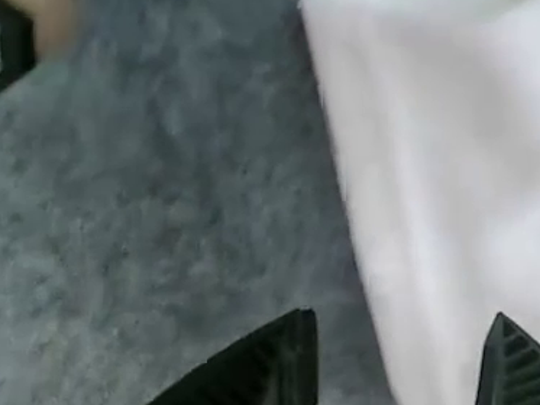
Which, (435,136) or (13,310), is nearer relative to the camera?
(435,136)

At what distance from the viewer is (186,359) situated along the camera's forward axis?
17.6 cm

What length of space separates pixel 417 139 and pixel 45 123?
8.1 centimetres

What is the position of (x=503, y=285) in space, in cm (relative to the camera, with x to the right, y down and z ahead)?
(5.7, 2.0, 15.3)

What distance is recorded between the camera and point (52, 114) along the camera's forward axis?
0.488ft

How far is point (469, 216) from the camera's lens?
0.482 feet

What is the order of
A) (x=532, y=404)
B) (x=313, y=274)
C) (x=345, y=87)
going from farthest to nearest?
(x=313, y=274) > (x=345, y=87) > (x=532, y=404)

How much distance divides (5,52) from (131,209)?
4.1 centimetres

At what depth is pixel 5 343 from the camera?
0.592 ft

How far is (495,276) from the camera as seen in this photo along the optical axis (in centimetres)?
15.3

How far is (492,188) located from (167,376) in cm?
9.9

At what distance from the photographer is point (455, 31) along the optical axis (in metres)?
0.131

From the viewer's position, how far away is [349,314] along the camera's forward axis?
16.3 centimetres

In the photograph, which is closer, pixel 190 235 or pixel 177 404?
pixel 177 404

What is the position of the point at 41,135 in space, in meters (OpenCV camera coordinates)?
(-0.049, -0.014, 0.151)

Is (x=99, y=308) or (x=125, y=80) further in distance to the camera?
(x=99, y=308)

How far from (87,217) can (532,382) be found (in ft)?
0.348

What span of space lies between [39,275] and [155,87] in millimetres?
59

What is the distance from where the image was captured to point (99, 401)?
7.31 inches

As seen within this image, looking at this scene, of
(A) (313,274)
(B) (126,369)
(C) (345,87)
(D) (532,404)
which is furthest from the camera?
(B) (126,369)

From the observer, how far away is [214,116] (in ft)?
0.477

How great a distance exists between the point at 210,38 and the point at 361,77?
1.25 inches

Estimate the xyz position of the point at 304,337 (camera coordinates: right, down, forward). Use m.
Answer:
(0.007, 0.026, 0.126)
